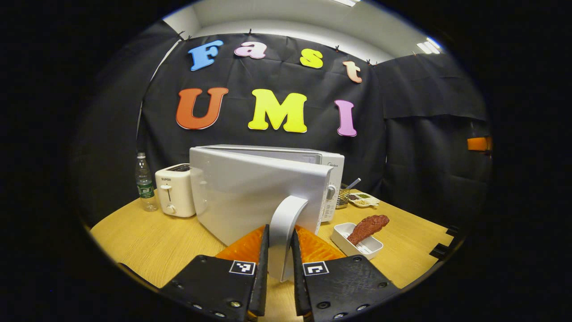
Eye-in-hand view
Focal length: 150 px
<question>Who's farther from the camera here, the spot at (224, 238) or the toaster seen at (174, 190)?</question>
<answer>The toaster seen at (174, 190).</answer>
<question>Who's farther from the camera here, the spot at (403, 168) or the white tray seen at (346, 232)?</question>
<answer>The spot at (403, 168).</answer>
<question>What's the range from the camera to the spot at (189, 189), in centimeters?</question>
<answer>About 34.1 cm.</answer>
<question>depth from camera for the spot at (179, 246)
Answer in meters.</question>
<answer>About 0.201 m.</answer>
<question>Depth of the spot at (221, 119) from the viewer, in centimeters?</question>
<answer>About 67.8 cm.</answer>
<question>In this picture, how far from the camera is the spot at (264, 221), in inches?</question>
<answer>About 6.3 in.</answer>
